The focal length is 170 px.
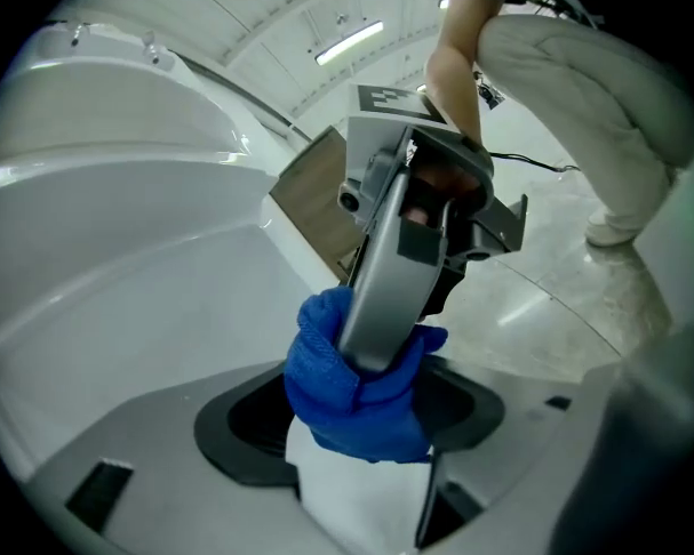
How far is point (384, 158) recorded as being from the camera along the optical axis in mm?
101

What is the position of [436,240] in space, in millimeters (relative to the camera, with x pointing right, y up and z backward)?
(48, 20, -85)

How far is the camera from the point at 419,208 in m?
0.095

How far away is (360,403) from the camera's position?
0.069 meters

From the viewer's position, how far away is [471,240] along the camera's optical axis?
10.6 centimetres

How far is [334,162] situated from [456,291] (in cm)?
74.7

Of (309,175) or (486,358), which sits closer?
(486,358)

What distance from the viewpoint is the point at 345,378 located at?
0.068 m

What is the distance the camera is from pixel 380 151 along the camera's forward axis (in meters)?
0.103

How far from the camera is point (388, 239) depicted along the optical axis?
8.3 cm

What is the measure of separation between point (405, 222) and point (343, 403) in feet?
0.305

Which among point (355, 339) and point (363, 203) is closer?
point (355, 339)

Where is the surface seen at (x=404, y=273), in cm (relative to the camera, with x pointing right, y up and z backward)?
(2.8, 0.2, -8.3)

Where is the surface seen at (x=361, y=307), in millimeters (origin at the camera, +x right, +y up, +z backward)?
(7, -15, -86)

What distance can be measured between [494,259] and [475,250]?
427mm

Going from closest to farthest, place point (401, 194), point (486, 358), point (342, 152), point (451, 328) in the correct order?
point (401, 194) < point (486, 358) < point (451, 328) < point (342, 152)

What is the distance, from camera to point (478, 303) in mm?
331

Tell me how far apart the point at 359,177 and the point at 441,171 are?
65 mm

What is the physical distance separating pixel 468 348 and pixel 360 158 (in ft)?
1.140

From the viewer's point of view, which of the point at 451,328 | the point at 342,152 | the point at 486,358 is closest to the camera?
the point at 486,358

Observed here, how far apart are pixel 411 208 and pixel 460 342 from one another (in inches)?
12.61

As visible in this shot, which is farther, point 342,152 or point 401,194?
point 342,152

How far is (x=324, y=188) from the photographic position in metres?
0.784
